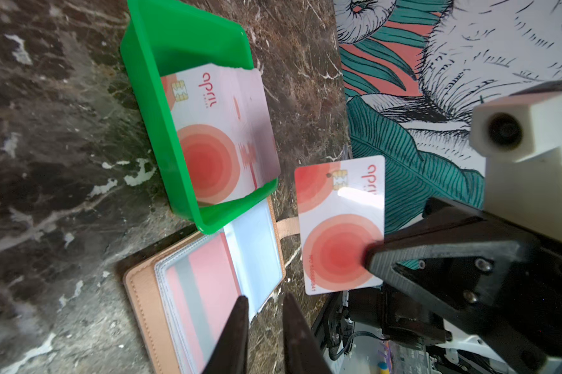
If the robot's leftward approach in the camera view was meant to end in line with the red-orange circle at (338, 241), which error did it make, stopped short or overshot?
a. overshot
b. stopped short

a

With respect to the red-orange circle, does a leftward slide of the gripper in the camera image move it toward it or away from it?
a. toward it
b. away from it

b

